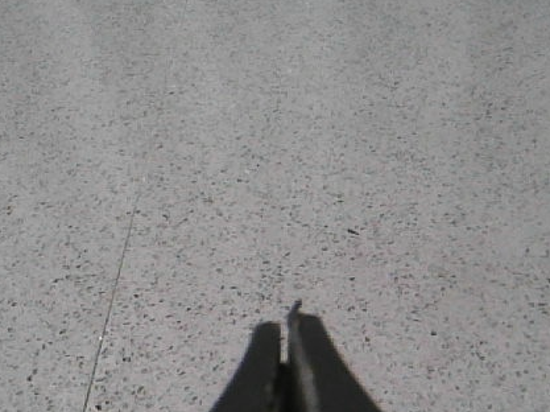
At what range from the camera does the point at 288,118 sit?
1.417 feet

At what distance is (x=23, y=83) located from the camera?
1.590ft

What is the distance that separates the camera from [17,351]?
30.6cm

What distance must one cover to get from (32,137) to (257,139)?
0.151 m

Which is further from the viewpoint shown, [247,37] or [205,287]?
[247,37]

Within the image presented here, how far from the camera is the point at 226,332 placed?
12.06 inches

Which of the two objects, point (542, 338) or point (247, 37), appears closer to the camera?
point (542, 338)

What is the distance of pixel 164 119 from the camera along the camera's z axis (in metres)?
0.439

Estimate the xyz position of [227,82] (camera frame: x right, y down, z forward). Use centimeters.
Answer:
(-3.4, -8.9, 46.9)

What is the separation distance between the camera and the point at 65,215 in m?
0.373

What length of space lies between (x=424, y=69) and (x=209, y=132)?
16.4 centimetres

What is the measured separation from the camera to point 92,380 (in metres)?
0.292

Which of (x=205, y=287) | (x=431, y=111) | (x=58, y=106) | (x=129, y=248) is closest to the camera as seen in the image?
(x=205, y=287)

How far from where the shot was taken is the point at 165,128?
1.416ft

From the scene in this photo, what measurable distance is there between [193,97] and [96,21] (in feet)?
0.511

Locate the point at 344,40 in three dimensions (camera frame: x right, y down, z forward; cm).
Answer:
(5.5, -12.9, 50.4)

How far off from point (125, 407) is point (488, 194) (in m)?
0.221

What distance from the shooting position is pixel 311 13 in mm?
542

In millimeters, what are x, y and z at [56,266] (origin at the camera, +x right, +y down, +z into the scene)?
(-115, 32, 345)

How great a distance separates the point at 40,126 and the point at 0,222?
9.4 cm

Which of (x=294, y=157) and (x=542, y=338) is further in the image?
(x=294, y=157)

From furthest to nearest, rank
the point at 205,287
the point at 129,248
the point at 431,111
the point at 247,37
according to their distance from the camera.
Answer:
the point at 247,37 → the point at 431,111 → the point at 129,248 → the point at 205,287

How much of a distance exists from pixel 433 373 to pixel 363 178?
0.132 metres
